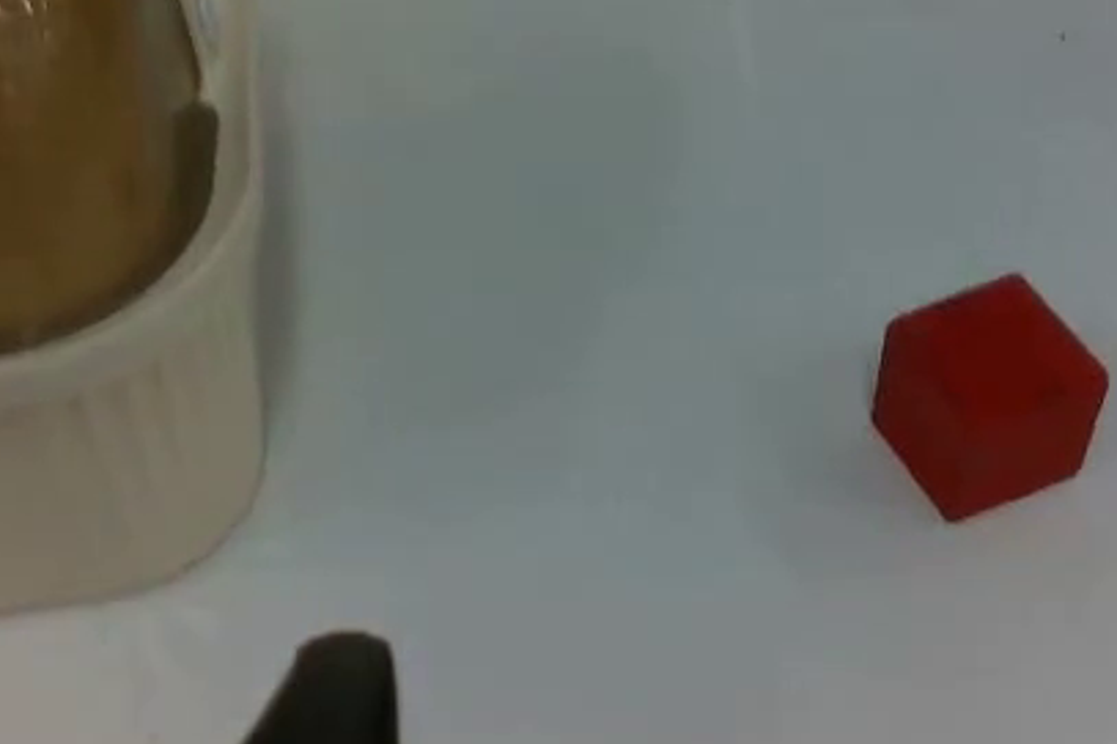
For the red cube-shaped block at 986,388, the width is 0.073 m.
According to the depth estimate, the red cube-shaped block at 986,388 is 0.520 m from the camera.
